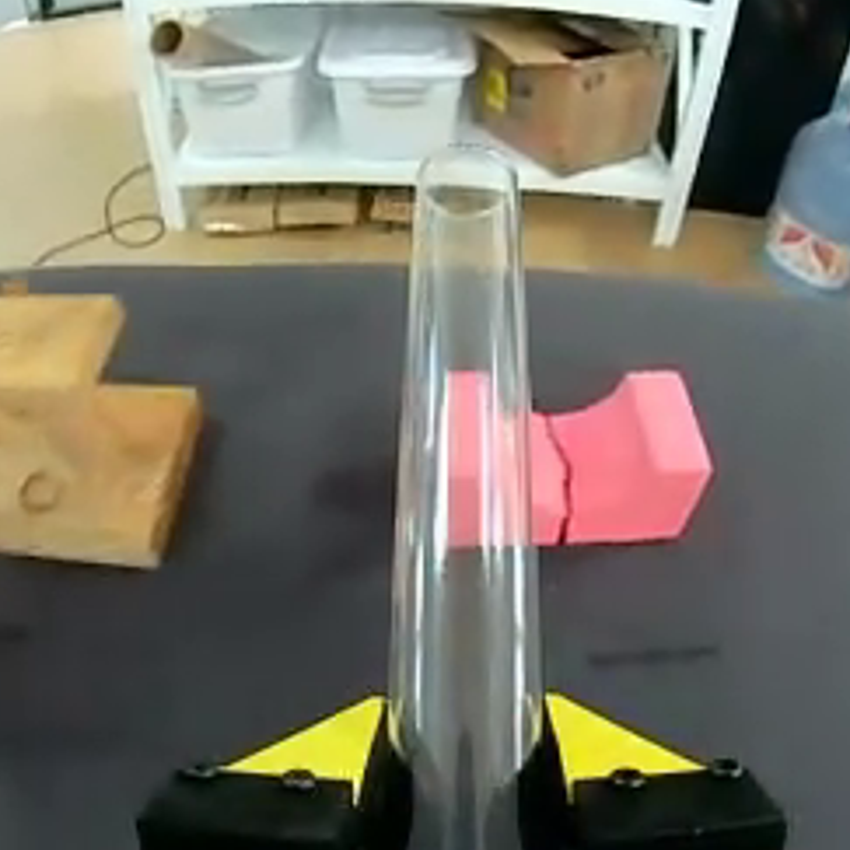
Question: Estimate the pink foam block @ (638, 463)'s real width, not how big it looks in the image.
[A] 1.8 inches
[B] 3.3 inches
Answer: A

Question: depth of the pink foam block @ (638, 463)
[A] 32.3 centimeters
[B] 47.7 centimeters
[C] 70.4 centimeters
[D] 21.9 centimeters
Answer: D

